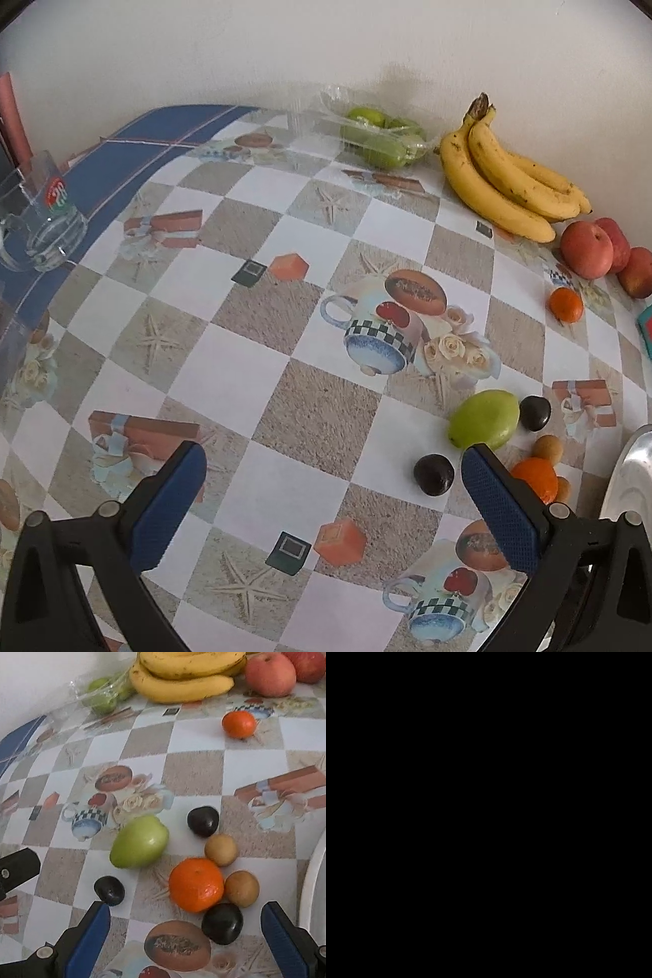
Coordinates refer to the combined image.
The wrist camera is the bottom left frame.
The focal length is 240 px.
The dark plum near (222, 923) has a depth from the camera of 14.0cm.
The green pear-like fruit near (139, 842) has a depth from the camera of 18.4cm.
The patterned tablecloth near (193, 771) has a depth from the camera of 24.7cm.
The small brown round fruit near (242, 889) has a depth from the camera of 14.7cm.
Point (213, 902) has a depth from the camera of 14.9cm.
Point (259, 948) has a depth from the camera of 13.9cm.
